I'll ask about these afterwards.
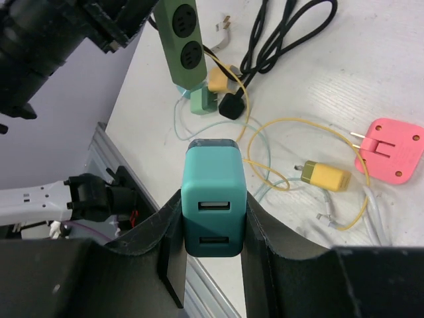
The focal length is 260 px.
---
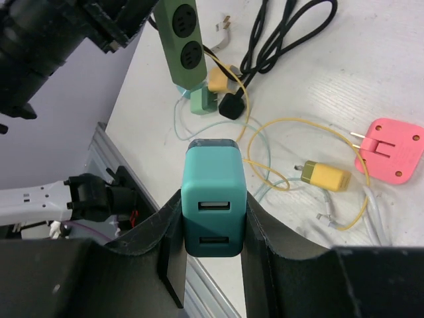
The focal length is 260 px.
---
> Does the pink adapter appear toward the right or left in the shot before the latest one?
right
